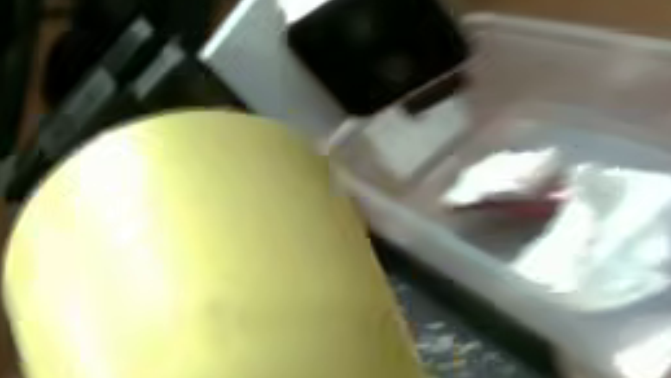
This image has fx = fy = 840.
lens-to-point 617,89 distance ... 62.2 centimeters.
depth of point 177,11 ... 28.4 centimeters.
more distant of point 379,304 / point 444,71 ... Point 444,71.
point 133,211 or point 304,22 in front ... Point 133,211.
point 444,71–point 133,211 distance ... 12.9 centimeters.
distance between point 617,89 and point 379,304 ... 52.4 centimeters.
